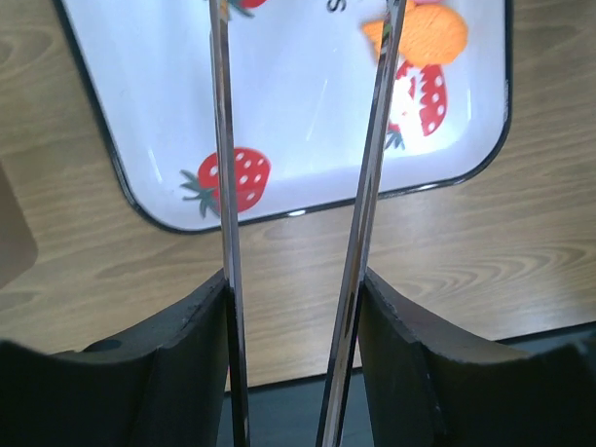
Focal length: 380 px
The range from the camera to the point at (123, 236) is eleven inches.
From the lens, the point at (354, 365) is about thirteen inches away.
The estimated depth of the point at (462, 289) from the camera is twelve inches.
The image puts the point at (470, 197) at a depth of eleven inches.
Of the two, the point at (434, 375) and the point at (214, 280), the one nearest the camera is the point at (434, 375).
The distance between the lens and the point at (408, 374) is three inches.
